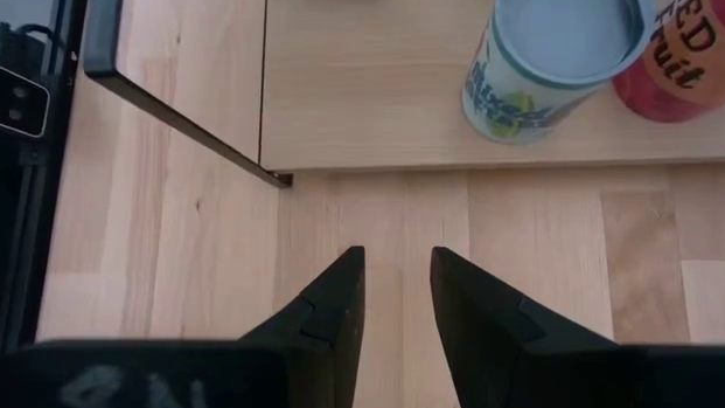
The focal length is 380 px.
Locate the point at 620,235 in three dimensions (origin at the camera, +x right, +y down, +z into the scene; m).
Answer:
(0.181, 0.022, 0.263)

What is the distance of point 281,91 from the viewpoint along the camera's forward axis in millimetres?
256

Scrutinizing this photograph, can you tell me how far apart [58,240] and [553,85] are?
1.180 ft

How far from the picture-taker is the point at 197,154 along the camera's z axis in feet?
0.993

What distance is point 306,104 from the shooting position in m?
0.253

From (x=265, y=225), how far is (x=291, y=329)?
23.4 cm

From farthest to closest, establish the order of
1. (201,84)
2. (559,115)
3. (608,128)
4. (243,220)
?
(201,84) → (243,220) → (608,128) → (559,115)

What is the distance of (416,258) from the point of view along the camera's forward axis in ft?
0.894

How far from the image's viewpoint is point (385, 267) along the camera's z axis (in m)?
0.273

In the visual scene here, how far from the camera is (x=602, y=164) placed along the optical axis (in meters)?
0.238

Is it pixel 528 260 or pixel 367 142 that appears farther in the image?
pixel 528 260

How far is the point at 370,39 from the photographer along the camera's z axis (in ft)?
0.846

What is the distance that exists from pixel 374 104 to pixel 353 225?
8.8 centimetres

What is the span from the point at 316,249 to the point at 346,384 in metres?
0.208

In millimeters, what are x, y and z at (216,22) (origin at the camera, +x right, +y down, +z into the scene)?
(-125, -155, 324)

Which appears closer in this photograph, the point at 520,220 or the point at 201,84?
the point at 520,220

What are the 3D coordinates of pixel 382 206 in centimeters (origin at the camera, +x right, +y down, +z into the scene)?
(1.5, 0.2, 28.2)

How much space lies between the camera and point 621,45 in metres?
0.159

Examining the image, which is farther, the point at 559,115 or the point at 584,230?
the point at 584,230

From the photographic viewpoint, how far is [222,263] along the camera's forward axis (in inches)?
11.19

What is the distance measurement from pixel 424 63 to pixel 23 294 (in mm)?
342

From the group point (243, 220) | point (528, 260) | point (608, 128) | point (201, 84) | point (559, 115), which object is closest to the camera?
point (559, 115)

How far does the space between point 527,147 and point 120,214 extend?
0.303 m
